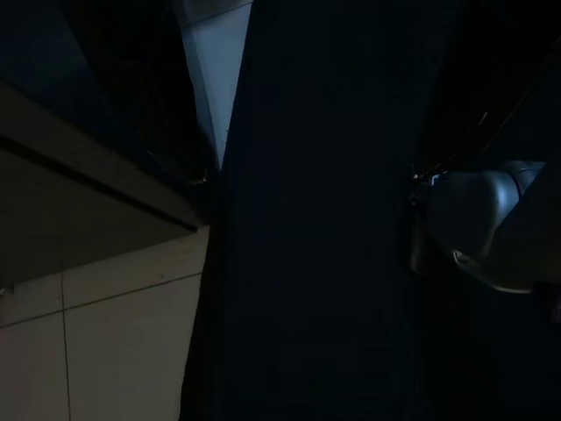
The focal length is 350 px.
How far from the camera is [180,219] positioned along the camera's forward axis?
57.0 centimetres

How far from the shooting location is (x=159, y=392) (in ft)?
2.11

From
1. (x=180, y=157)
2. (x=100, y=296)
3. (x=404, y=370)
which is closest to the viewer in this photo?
(x=180, y=157)

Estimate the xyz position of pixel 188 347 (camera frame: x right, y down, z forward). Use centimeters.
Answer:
(-17.5, 24.5, 65.2)

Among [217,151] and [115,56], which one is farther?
[217,151]

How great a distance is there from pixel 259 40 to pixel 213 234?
457 mm

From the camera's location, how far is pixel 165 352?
0.66 m

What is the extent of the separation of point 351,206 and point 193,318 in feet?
1.21

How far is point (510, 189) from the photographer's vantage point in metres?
0.25

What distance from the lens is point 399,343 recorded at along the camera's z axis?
58.0 centimetres

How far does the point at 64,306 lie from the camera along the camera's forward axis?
767mm

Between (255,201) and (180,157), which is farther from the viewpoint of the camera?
(255,201)

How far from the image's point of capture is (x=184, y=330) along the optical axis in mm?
660

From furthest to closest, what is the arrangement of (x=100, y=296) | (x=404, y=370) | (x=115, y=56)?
(x=100, y=296), (x=404, y=370), (x=115, y=56)

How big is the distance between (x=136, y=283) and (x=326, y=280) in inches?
15.45

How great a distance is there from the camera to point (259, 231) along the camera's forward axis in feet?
2.20

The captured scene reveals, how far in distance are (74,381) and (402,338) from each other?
2.155 ft

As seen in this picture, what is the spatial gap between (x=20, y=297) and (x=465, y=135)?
980 millimetres

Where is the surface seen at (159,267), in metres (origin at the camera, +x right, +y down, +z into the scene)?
(-0.244, 0.101, 0.699)

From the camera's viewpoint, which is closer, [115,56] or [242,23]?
[115,56]

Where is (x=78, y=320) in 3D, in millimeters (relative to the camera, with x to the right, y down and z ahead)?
(-436, 220, 740)

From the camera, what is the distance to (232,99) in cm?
76.0

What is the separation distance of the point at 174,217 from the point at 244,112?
12.08 inches
